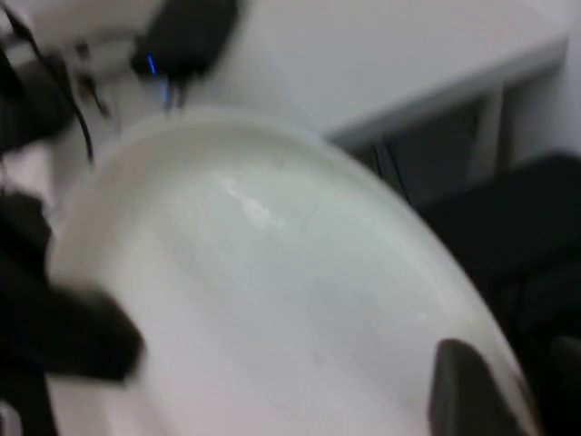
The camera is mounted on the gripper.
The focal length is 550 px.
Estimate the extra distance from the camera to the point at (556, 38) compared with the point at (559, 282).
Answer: about 113 mm
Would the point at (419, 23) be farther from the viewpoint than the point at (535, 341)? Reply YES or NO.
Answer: YES
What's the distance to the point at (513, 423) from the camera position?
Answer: about 84 mm
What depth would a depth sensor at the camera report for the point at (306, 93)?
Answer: about 689 mm
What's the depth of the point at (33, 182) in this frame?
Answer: about 640 mm
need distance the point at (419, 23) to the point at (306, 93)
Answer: about 189 mm
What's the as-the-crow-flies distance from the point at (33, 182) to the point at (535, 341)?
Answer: about 560 mm
